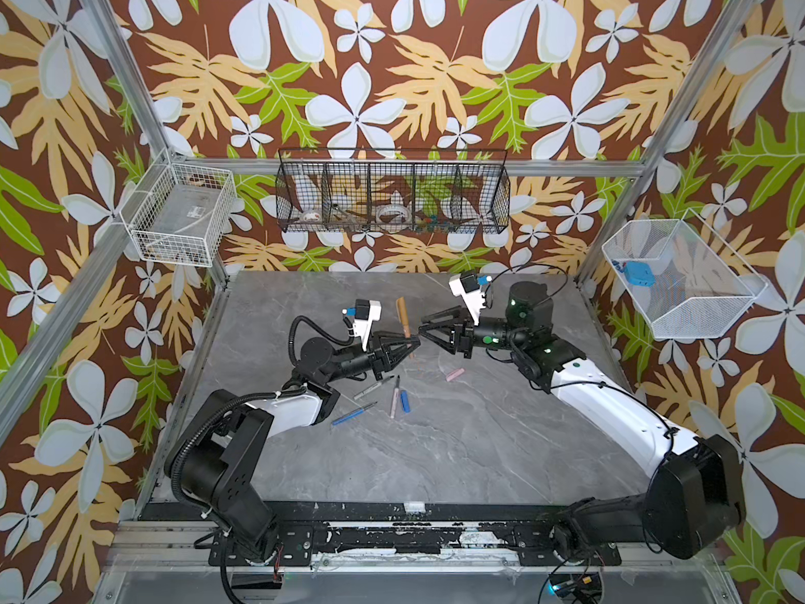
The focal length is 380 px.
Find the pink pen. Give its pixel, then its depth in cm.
(394, 408), 94.0 cm
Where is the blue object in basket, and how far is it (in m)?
(639, 274), 0.871 m
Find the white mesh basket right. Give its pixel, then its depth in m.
(687, 299), 0.675 m
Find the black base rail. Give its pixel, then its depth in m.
(364, 534), 0.773 m
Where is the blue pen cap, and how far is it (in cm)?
(404, 396), 96.3 cm
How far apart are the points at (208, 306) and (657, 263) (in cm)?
125.4
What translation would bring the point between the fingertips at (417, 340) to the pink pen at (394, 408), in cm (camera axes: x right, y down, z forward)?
-3.9, 18.4, 20.2
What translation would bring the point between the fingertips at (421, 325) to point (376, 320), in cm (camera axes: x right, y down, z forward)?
-8.5, -0.9, -2.5
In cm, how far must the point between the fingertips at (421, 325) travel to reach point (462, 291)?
11.0
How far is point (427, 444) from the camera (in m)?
0.889
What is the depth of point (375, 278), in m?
1.245
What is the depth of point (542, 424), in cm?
91.8
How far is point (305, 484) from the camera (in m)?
0.835
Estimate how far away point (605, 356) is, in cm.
109.7
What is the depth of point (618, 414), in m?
0.490
